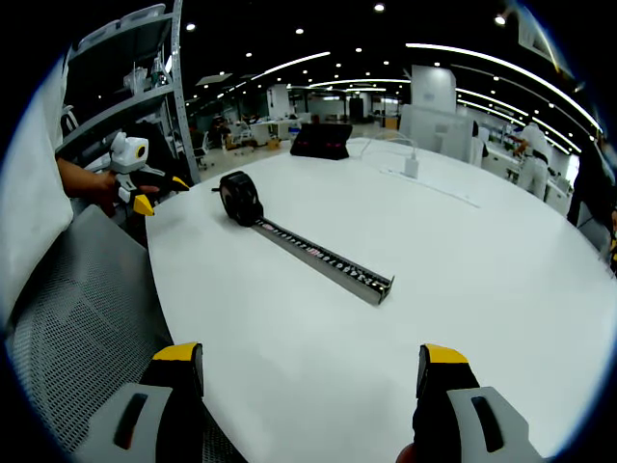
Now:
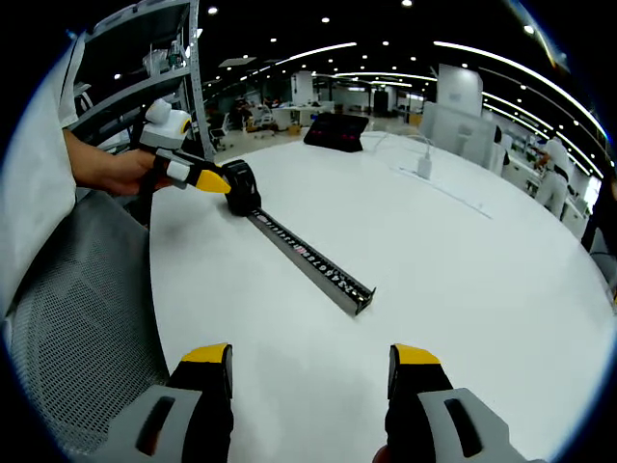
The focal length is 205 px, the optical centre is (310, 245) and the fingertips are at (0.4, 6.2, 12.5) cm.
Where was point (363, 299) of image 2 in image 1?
[384, 288]
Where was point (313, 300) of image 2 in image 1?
[332, 296]
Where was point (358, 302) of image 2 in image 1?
[380, 292]
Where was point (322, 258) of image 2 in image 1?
[337, 257]
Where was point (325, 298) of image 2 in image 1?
[345, 293]
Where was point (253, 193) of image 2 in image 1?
[254, 203]
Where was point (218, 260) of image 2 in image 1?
[230, 269]
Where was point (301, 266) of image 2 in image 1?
[316, 267]
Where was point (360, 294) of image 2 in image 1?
[380, 284]
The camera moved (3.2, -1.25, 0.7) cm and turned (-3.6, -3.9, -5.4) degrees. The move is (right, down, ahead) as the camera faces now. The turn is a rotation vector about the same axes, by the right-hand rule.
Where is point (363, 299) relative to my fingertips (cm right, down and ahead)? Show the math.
Same point in image 1: (384, 288)
Lens distortion: small
With the camera's turn undone = (384, 288) rotated by (3.6, 3.9, 5.4) degrees = (395, 283)
Parallax in x = 395 - 363 = 32 px
Pixels from centre = 395 - 310 = 85 px
Depth = (focal length × move right - pixels from centre × move ahead) / parallax = (205 × 3.2 - 85 × 0.7) / 32 = (656 - 59.5) / 32 = 596.5 / 32 = 18.6 cm
Right of the camera ≈ 5.1 cm
Down from the camera ≈ 5.2 cm
From the fingertips = (right, down, depth) - fingertips = (5.1, 5.2, 18.6) - (0.4, 6.2, 12.5) = (4.7, -1.0, 6.1) cm
Is that point where the fingertips would close? no
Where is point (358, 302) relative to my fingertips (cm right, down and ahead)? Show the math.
Same point in image 1: (380, 292)
Lens distortion: small
With the camera's turn undone = (380, 292) rotated by (3.6, 3.9, 5.4) degrees = (391, 287)
Parallax in x = 391 - 358 = 33 px
Pixels from centre = 391 - 310 = 81 px
Depth = (focal length × move right - pixels from centre × move ahead) / parallax = (205 × 3.2 - 81 × 0.7) / 33 = (656 - 56.7) / 33 = 599.3 / 33 = 18.2 cm
Right of the camera ≈ 4.4 cm
Down from the camera ≈ 5.3 cm
From the fingertips = (right, down, depth) - fingertips = (4.4, 5.3, 18.2) - (0.4, 6.2, 12.5) = (4.0, -0.9, 5.7) cm
Is that point where the fingertips would close? no
